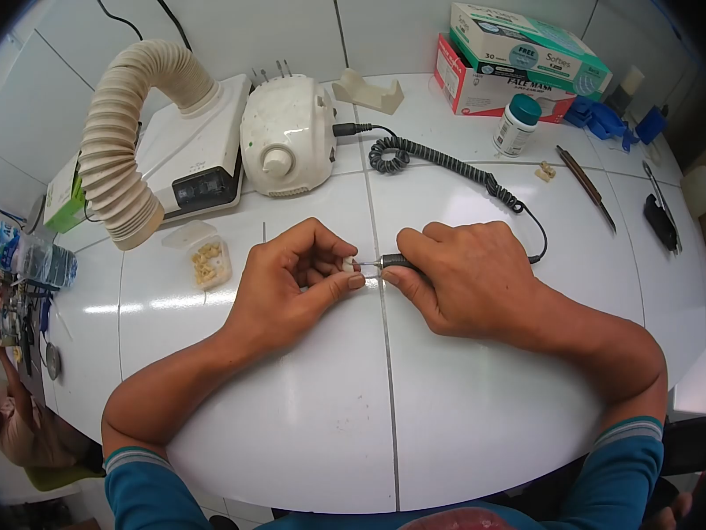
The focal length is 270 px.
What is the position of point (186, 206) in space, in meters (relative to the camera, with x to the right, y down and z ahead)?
(-0.200, -0.073, 0.276)

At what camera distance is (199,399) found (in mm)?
234

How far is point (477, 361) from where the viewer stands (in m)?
0.240

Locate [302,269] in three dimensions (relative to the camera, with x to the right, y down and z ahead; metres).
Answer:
(-0.049, 0.004, 0.262)

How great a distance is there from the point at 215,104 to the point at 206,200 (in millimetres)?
136

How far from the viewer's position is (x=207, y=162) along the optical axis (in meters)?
0.258

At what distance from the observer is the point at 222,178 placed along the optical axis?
0.262m

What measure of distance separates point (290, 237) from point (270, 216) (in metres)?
0.105

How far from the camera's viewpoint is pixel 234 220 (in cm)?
30.9

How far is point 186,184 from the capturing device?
260mm

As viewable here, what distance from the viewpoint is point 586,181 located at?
26.5 cm

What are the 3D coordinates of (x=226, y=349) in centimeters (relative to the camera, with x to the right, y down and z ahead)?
(-11.0, 7.3, 20.9)

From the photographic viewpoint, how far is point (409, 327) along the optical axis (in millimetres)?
260

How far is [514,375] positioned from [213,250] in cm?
36.8

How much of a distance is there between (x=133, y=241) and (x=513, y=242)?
0.334 m

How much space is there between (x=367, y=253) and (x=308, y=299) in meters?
0.088

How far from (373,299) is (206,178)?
225 mm

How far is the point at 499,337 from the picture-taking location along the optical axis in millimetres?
193

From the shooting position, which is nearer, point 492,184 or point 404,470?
point 404,470
